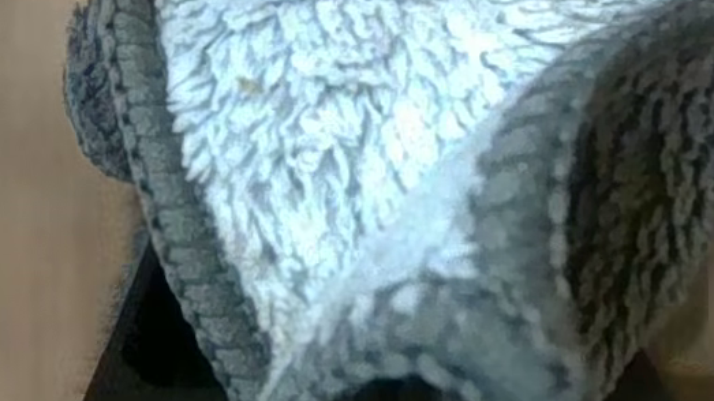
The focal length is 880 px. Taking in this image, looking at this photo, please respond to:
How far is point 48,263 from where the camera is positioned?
19.1 centimetres

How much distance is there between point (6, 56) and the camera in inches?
7.35

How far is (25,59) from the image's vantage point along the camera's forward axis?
0.608ft

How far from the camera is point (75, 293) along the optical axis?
19.1cm

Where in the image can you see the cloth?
[407, 145]

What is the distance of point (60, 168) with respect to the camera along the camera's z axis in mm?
187
